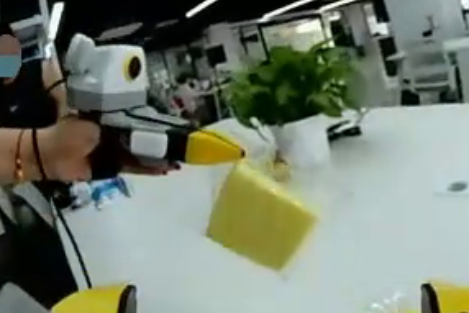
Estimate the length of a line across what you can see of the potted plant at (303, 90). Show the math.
Physical size ≈ 27.8 cm
Opposite edges: (272, 128), (339, 49)
Size in pixels = sqrt((339 - 272)^2 + (128 - 49)^2) = 104 px
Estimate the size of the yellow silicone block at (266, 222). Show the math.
Physical size ≈ 8.6 cm
Opposite edges: (218, 194), (301, 244)
Size in pixels = sqrt((301 - 218)^2 + (244 - 194)^2) = 97 px
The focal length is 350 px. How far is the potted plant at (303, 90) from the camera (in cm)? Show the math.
Depth = focal length * physical size / size in pixels = 350 * 27.8 / 104 = 93.6 cm
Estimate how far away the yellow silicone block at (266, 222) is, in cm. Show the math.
Depth = focal length * physical size / size in pixels = 350 * 8.6 / 97 = 31.0 cm
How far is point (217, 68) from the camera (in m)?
5.630
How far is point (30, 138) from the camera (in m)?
0.283
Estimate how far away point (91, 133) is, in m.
0.291
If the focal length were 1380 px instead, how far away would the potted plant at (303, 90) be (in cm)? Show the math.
Depth = focal length * physical size / size in pixels = 1380 * 27.8 / 104 = 368.9 cm
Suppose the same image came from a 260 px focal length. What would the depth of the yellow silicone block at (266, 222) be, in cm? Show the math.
Depth = focal length * physical size / size in pixels = 260 * 8.6 / 97 = 23.1 cm
